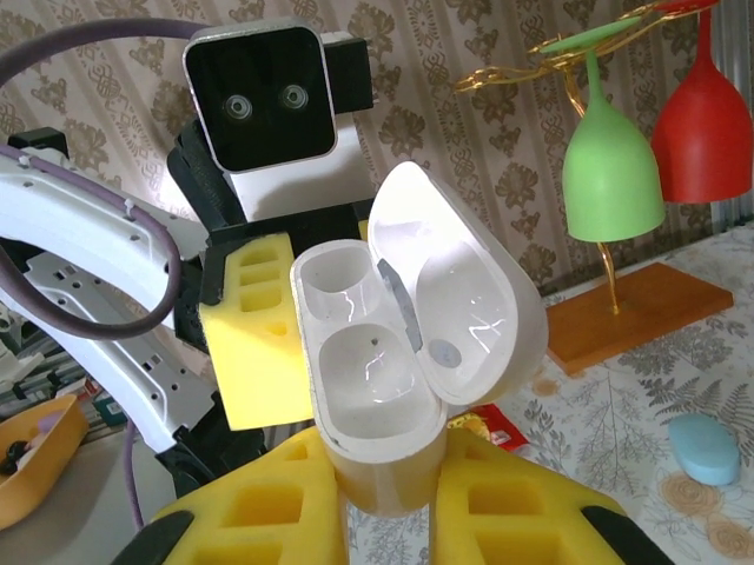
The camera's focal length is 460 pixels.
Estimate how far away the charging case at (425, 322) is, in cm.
7.4
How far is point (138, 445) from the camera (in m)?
0.698
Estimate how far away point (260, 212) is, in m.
0.178
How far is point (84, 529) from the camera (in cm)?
57.8
